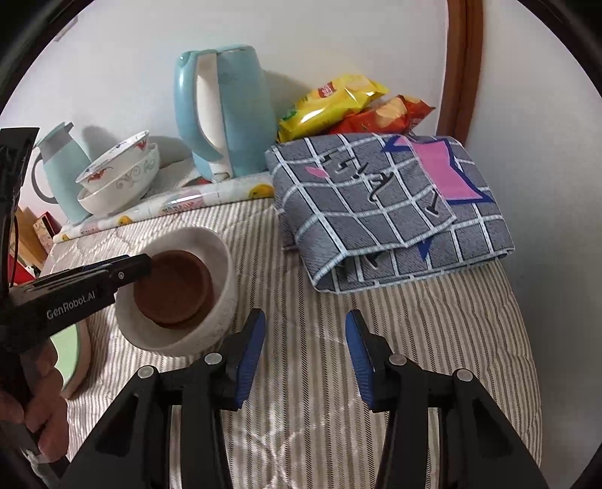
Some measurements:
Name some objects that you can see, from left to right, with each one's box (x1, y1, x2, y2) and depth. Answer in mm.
white bowl: [78, 143, 160, 216], 279 mm
white bowl: [115, 227, 238, 356], 152 mm
brown round lid: [134, 250, 213, 328], 187 mm
light blue kettle: [175, 46, 277, 181], 244 mm
folded gray plaid cloth: [266, 134, 514, 293], 217 mm
yellow snack bag: [278, 74, 389, 143], 291 mm
red snack bag: [327, 95, 434, 134], 231 mm

